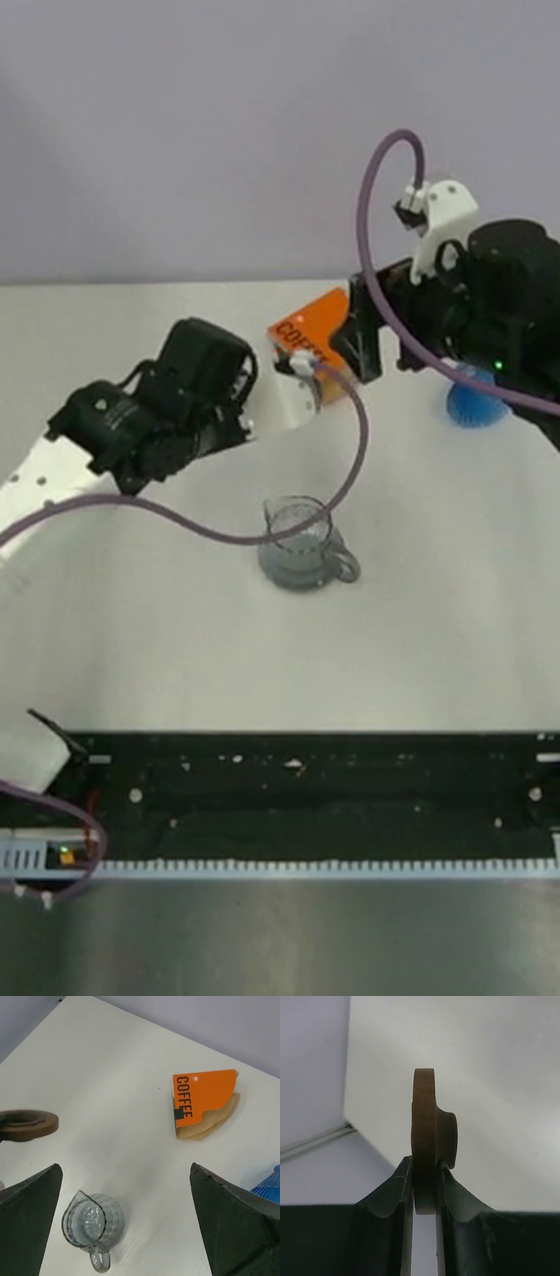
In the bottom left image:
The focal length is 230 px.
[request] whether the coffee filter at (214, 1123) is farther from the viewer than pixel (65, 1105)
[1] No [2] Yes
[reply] 1
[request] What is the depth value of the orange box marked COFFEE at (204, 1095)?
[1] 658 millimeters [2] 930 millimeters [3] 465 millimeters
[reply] 3
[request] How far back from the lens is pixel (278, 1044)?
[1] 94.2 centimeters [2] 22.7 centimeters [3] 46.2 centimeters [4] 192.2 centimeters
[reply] 3
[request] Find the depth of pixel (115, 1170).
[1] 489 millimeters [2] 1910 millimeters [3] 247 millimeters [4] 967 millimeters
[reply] 1
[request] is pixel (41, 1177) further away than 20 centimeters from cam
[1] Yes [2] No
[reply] 2
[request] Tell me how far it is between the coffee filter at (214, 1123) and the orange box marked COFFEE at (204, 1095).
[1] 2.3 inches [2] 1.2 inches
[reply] 1
